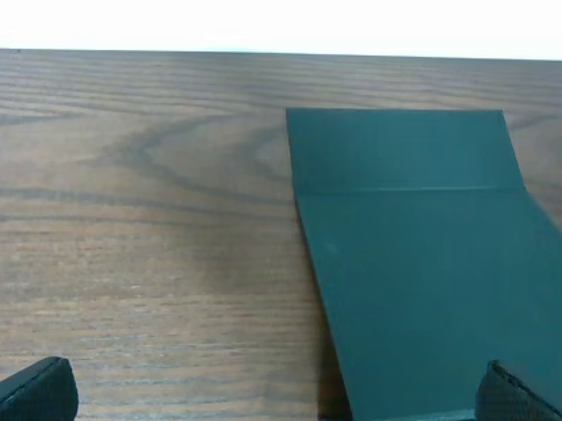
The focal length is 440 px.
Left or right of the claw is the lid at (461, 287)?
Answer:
Right.
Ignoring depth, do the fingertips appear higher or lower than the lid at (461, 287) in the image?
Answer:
Lower.
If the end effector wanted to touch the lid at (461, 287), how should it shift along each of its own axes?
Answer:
Right by 12.3 cm / down by 8.9 cm / forward by 17.0 cm.
